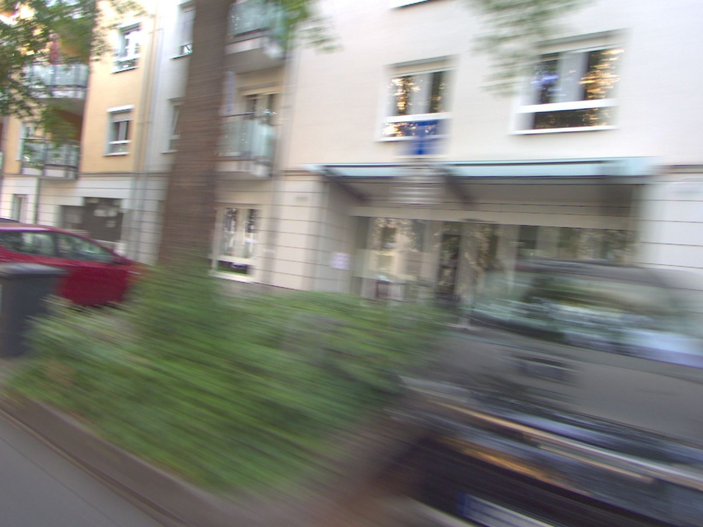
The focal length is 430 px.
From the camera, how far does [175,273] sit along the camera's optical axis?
352 cm

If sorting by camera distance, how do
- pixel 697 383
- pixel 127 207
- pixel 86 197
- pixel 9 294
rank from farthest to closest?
pixel 86 197, pixel 127 207, pixel 9 294, pixel 697 383

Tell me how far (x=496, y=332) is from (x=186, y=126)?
2.83 m

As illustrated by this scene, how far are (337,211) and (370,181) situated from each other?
60.8 inches

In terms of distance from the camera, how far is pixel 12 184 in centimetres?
1901

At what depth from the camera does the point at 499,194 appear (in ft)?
29.5

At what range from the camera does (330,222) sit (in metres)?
10.6

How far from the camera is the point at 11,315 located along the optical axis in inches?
192

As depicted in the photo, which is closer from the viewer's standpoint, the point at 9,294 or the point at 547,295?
the point at 547,295

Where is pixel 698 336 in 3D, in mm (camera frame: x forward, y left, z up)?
(3318, -2649, -537)

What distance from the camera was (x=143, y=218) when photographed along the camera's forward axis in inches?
545

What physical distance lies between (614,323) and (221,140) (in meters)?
3.73

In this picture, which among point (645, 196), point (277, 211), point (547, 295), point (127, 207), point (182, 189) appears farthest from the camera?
point (127, 207)

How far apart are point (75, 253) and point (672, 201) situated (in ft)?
32.9

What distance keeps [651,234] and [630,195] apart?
121cm

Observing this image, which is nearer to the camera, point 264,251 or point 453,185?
point 453,185

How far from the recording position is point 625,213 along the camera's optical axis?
27.1 feet

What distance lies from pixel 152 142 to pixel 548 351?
14331 mm

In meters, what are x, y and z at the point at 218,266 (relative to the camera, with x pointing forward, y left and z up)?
(3.71, 1.14, -0.03)

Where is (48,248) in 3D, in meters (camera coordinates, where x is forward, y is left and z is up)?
(7.06, 4.96, 0.23)

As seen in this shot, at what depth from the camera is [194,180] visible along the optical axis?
3.52m

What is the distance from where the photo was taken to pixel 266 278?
10.8m
